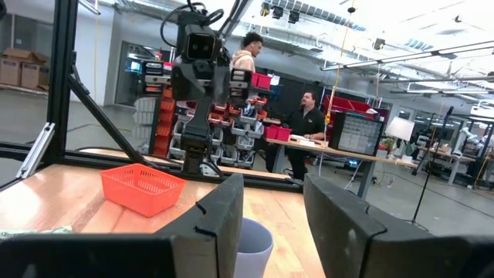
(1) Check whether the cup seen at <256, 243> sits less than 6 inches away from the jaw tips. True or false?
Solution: false
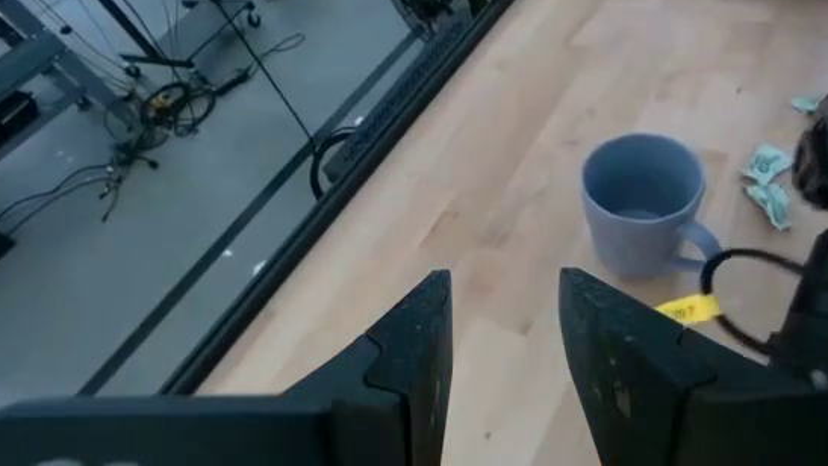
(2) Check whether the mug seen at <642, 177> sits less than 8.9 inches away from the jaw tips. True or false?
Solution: false
